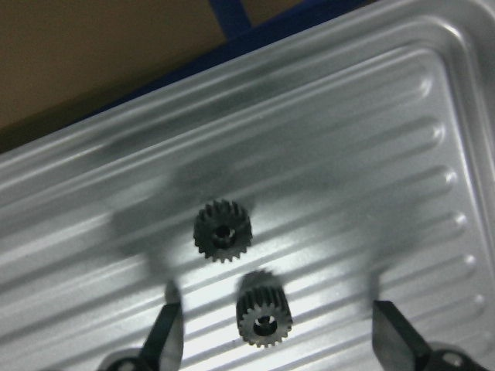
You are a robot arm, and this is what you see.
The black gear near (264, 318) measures 2.0 cm across.
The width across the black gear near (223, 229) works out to 2.1 cm.
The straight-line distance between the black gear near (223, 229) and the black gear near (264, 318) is 4.1 cm.
